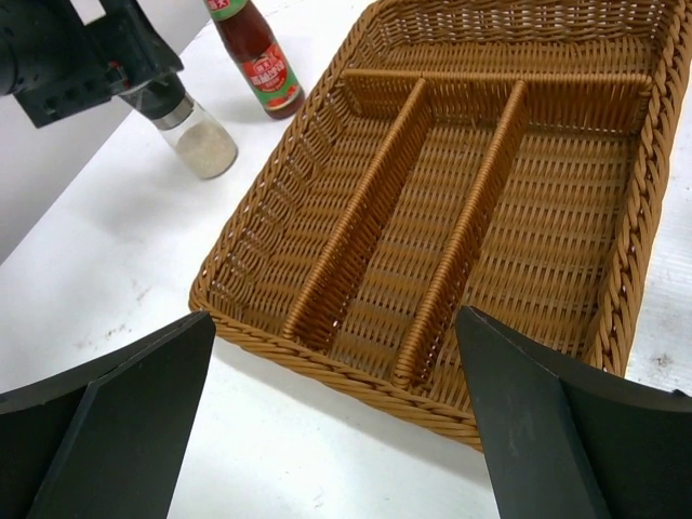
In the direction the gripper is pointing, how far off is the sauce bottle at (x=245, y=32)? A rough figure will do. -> The sauce bottle at (x=245, y=32) is 37 cm ahead.
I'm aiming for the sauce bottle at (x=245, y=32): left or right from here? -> Looks like left.
